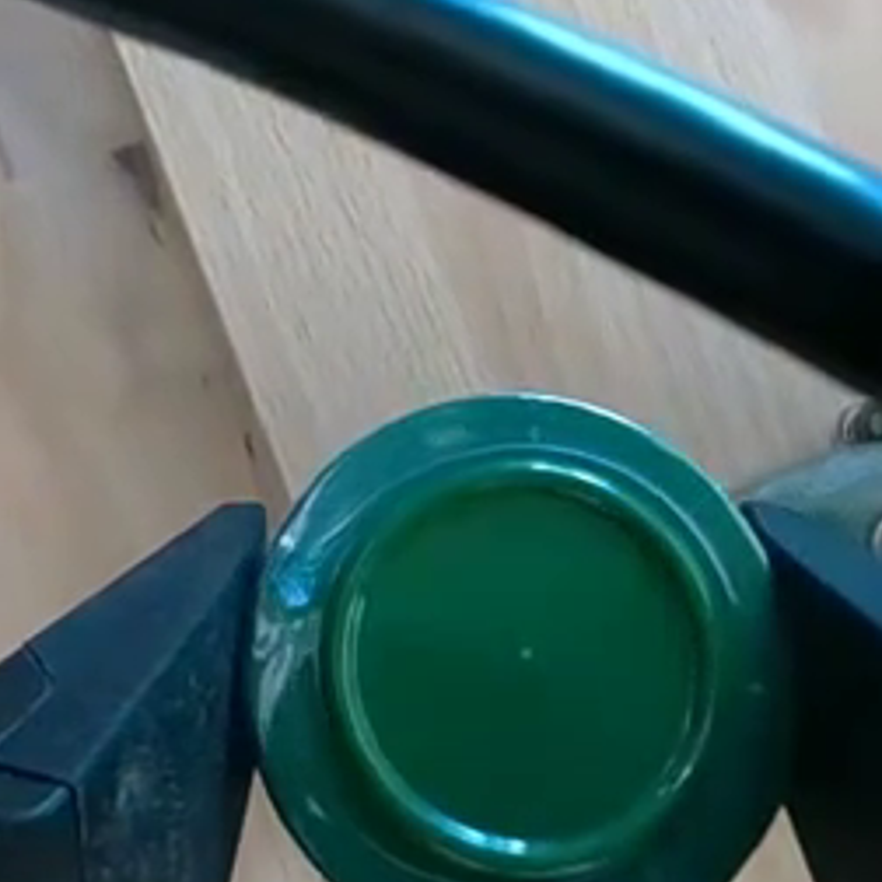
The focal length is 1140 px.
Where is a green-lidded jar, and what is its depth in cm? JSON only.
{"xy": [523, 698], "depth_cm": 8.6}
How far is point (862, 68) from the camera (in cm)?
23.0
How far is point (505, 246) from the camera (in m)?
0.210
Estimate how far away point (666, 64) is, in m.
0.222
